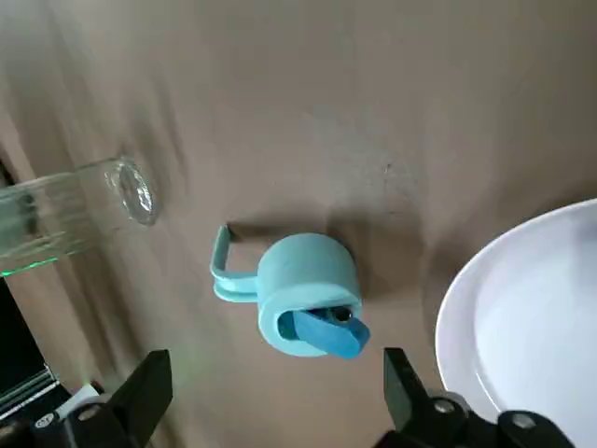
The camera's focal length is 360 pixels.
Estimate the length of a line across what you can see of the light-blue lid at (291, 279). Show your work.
Actual size ≈ 7.2 cm
Opposite edges: (285, 353), (295, 233)
Apparent size = sqrt((295 - 285)^2 + (353 - 233)^2) = 120 px
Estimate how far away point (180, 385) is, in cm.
52.8
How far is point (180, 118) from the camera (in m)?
0.298
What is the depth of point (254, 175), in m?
0.268
